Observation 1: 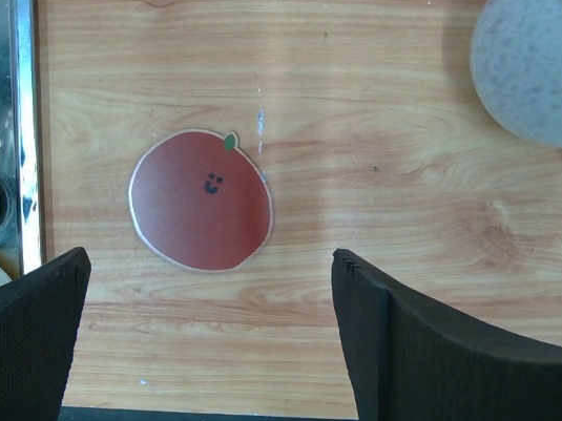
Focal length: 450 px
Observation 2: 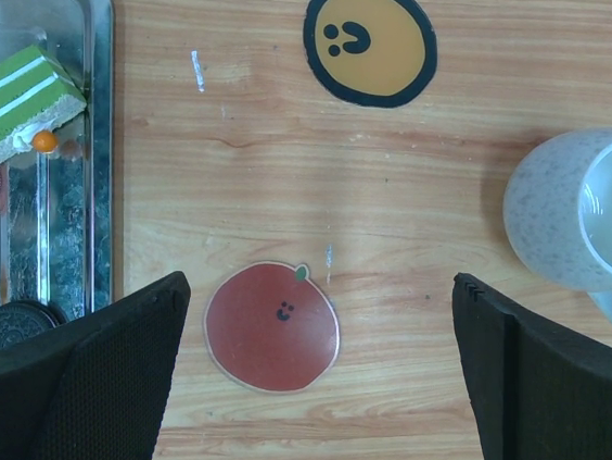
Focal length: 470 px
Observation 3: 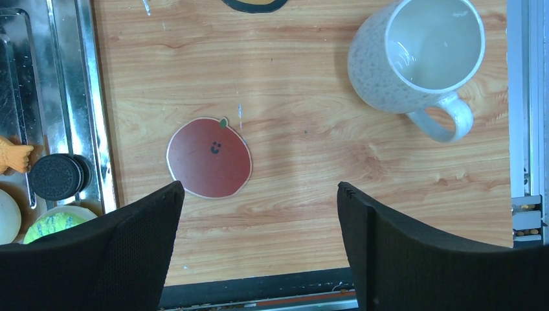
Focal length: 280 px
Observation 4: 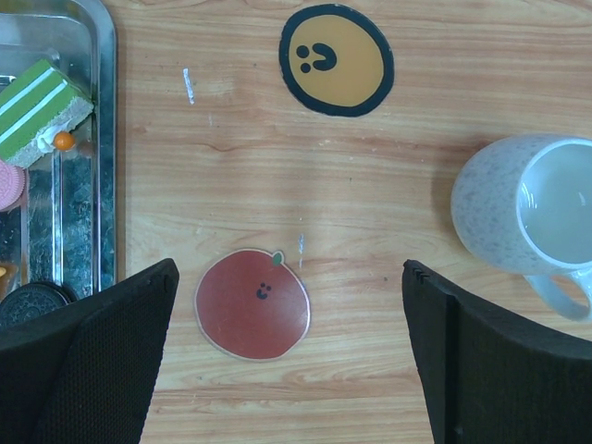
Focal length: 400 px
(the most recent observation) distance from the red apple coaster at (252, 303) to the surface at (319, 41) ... 8.0 inches
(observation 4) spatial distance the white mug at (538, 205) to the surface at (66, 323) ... 12.5 inches
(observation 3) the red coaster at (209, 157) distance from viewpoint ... 11.4 inches
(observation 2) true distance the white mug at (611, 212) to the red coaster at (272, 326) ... 9.1 inches
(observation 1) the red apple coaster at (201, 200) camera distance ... 10.5 inches
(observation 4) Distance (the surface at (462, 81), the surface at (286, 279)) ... 8.2 inches
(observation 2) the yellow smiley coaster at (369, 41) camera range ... 11.8 inches
